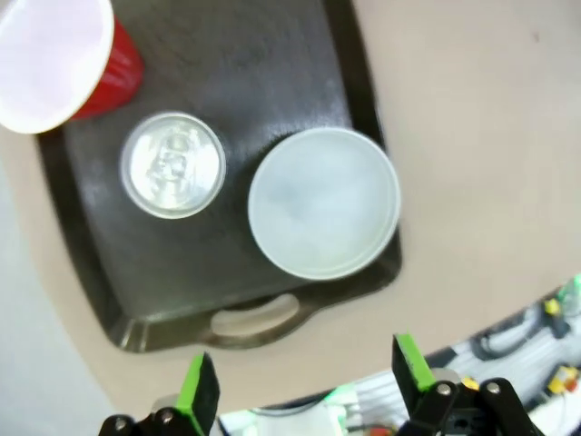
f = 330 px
Q1. So how far away from us is the red cup at (120, 82) in this picture? (Unit: metres)
A1. 0.186 metres

Q2. Any idea how wide the white bowl at (325, 197) is? (Unit: metres)
A2. 0.125 metres

Q3. Determine the distance from the white bowl at (325, 197) to the can at (172, 156). (Unit: metres)
A3. 0.133 metres

Q4. What's the range from the camera to the white bowl at (325, 197)? (Unit: metres)
A4. 0.281 metres

